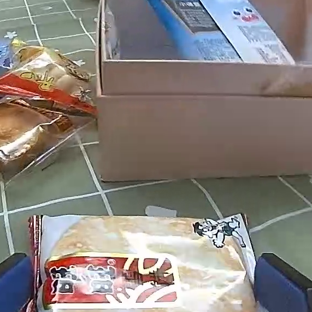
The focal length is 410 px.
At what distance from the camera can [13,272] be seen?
0.357 feet

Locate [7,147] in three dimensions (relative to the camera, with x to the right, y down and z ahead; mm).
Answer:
(-80, -5, 212)

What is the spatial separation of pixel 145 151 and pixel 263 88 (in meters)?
0.067

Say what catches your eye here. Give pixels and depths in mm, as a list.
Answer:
- pink box [263, 122]: 206 mm
- wrapped bun [6, 133]: 220 mm

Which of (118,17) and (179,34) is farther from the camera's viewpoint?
(118,17)

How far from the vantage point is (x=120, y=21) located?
13.70 inches

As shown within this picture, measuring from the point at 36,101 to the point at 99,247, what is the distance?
140 mm

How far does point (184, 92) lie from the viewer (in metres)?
0.192

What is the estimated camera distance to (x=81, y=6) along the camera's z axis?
18.87 inches

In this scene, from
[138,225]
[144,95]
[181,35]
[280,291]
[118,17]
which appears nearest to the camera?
[280,291]

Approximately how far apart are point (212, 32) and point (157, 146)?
4.68 inches

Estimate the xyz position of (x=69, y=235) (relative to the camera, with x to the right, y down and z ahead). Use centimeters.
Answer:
(-3.0, 2.8, 14.0)

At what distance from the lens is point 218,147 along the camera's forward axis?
8.33 inches

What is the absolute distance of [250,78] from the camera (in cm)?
19.1

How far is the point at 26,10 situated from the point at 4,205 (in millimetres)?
358

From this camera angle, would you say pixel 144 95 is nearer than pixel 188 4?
Yes

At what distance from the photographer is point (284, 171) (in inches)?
8.88

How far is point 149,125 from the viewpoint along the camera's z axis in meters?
0.200
